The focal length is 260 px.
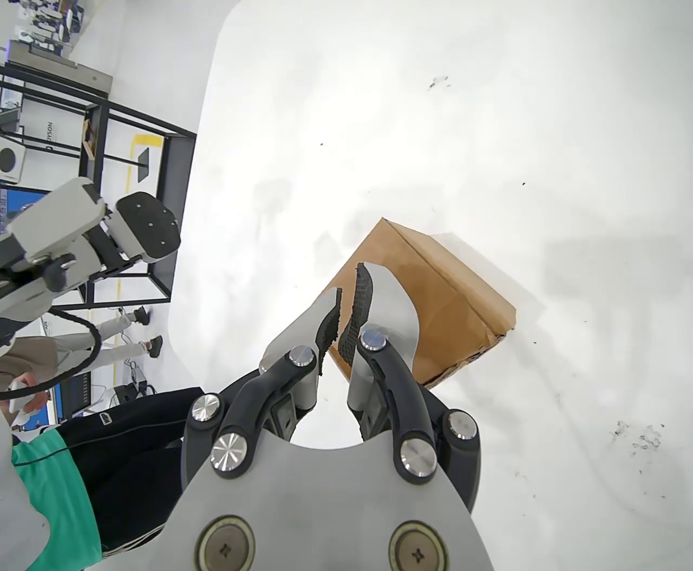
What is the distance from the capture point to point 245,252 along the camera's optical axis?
0.348 metres

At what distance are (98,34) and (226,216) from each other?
4.678m

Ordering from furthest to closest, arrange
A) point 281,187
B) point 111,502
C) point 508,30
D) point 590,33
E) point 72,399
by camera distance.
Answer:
1. point 72,399
2. point 111,502
3. point 281,187
4. point 508,30
5. point 590,33

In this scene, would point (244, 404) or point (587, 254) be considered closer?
point (244, 404)

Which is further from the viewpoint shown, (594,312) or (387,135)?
(387,135)

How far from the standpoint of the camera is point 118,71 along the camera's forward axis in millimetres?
2519

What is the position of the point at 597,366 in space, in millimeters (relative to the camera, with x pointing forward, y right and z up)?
(144, 157, -52)

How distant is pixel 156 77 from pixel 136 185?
0.914 m

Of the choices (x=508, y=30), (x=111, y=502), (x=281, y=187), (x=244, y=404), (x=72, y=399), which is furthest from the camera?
(x=72, y=399)

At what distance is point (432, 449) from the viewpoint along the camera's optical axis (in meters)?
0.060

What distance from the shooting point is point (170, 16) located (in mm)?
1880

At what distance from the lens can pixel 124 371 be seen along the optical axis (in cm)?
255.1

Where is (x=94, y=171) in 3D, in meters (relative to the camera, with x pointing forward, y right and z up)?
(0.856, -0.827, 0.375)

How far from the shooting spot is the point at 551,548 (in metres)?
0.155

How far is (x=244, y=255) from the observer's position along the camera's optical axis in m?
0.348

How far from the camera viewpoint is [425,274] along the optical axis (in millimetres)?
134

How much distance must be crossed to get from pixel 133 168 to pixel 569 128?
10.136 ft

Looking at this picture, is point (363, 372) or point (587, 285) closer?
point (363, 372)

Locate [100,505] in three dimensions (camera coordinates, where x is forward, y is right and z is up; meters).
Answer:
(0.568, -0.558, -0.536)

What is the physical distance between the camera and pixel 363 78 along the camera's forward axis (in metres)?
0.235

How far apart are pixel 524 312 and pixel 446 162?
0.398ft

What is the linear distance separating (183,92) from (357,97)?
2.192 meters

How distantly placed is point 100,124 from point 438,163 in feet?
3.797
